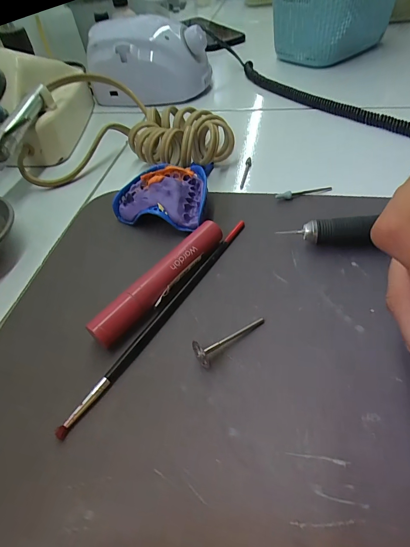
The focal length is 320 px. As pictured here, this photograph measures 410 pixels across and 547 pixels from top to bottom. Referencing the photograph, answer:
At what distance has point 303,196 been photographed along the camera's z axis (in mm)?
256

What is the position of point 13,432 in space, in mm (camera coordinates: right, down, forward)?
(-96, 80, 162)

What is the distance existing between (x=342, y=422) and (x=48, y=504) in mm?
134

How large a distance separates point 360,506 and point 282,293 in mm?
107

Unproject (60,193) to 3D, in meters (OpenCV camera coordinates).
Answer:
(-0.136, -0.075, 0.304)

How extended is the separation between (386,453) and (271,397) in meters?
0.052

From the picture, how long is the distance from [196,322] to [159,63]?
13.30 inches

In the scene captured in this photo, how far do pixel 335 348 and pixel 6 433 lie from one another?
0.174 m

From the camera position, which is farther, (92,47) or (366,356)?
(92,47)

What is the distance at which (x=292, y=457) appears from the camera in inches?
5.50

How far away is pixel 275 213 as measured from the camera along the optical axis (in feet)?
0.820

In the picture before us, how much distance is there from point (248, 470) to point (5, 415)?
12.6cm

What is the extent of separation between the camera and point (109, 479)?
142mm

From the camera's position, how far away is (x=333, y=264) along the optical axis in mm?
209

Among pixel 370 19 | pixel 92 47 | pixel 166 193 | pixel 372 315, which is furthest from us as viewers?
pixel 370 19

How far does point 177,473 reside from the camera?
0.142 meters

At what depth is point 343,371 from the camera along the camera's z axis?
0.536 ft

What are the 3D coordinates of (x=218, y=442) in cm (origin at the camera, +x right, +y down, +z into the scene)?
(0.6, 7.7, 14.8)

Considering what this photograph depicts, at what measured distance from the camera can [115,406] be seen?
0.162 m

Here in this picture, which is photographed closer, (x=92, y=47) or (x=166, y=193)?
(x=166, y=193)

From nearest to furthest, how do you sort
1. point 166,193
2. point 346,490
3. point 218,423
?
point 346,490, point 218,423, point 166,193

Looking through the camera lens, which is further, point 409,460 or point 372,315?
point 372,315

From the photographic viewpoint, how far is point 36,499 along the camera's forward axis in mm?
141
